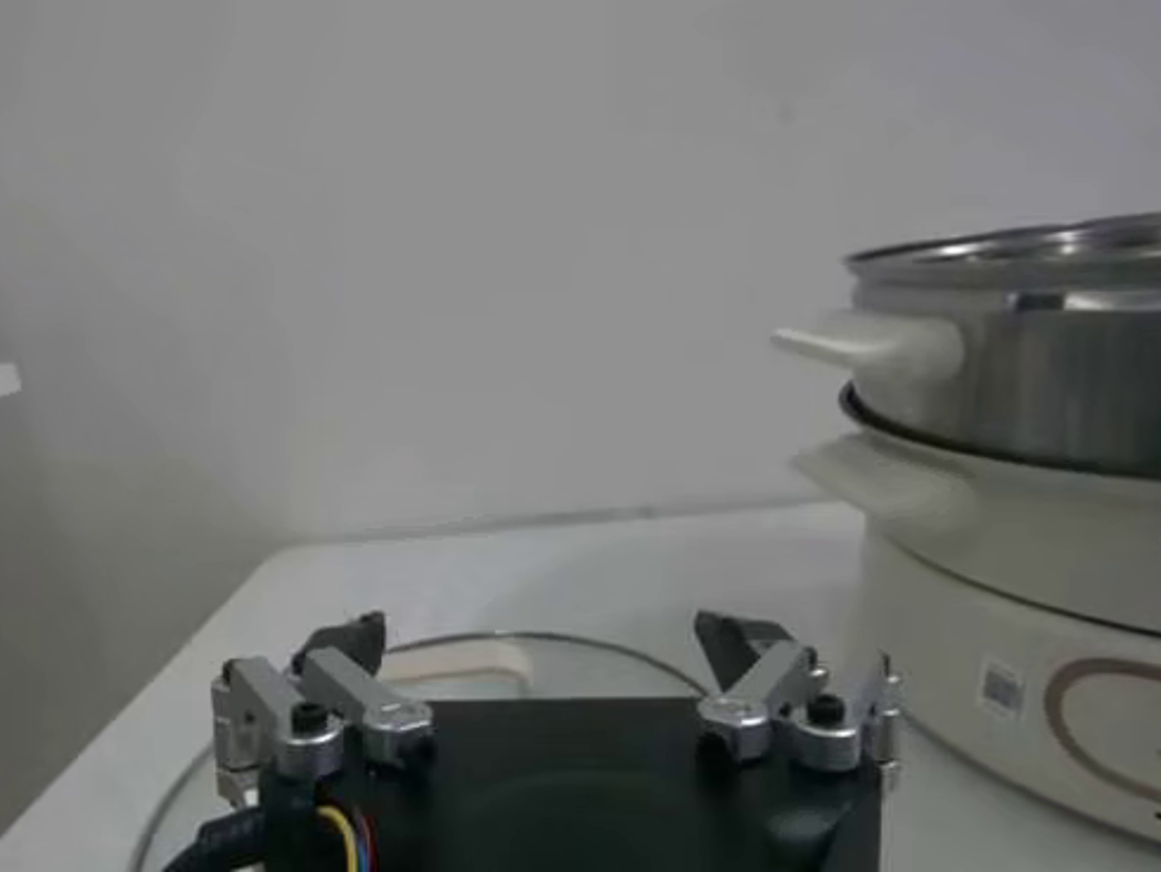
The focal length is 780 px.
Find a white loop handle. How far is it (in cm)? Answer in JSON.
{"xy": [887, 347], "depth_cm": 30.5}
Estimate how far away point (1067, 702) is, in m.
0.289
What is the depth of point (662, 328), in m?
0.664
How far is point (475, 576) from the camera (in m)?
0.610
